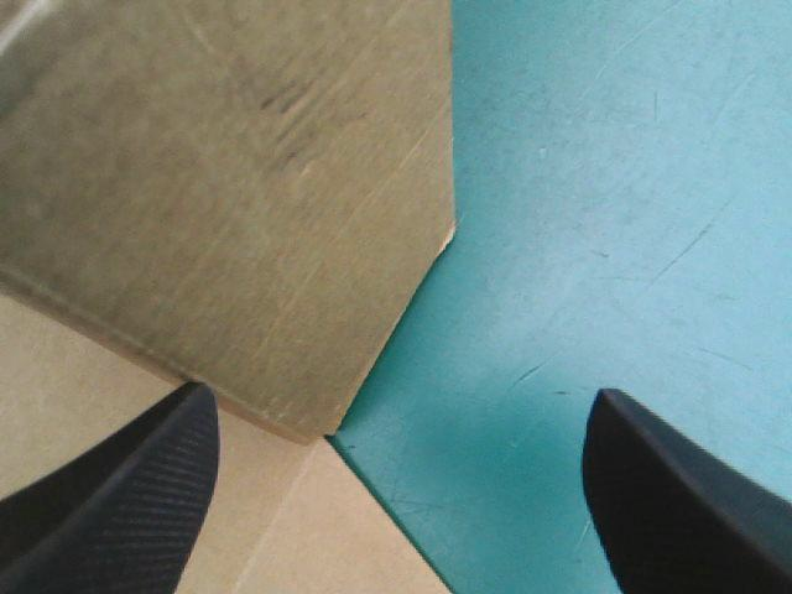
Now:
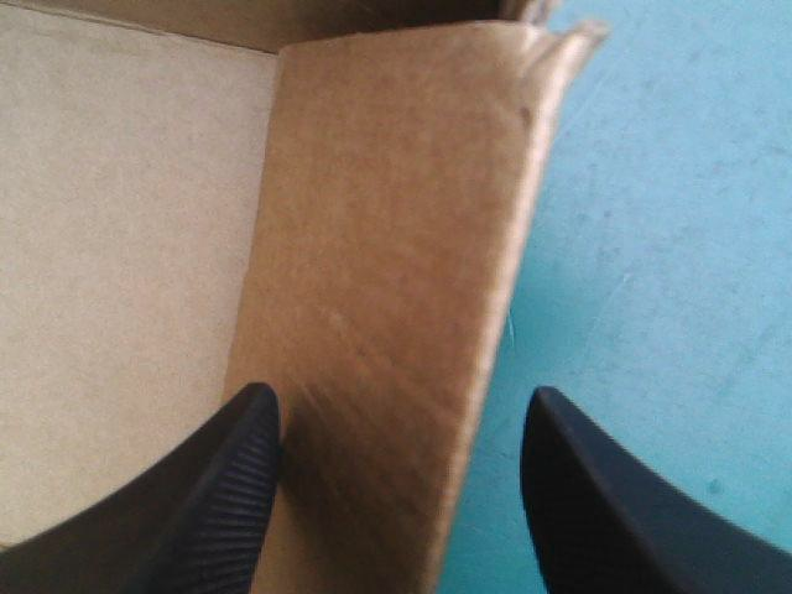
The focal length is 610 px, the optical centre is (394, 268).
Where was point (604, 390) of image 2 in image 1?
[729, 158]
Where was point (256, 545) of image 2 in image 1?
on the gripper
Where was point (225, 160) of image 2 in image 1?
out of view
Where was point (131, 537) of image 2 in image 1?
on the gripper
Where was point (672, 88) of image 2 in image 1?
out of view
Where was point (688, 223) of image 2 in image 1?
out of view
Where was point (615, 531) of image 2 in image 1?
on the gripper
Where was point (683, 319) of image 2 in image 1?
out of view
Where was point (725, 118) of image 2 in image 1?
out of view
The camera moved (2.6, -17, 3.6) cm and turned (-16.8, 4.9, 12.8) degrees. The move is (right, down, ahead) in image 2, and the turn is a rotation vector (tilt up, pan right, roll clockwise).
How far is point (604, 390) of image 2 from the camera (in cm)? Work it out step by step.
In image 1: (729, 158)
Lens distortion: small
With the camera's turn undone = (729, 158) rotated by (16.8, -4.9, -12.8) degrees = (644, -107)
Parallax in y = -107 - 390 = -497 px
Pixels from centre = -107 - 268 = -375 px
Depth = (focal length × move down - pixels from centre × move ahead) / parallax = (610 × (-17) - (-375) × 3.6) / (-497) = (-10370 - (-1350)) / (-497) = -9020 / (-497) = 18.1 cm
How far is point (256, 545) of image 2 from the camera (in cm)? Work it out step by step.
In image 1: it moves with the camera, so can't triangulate
Depth by eye ≈ 10.7 cm
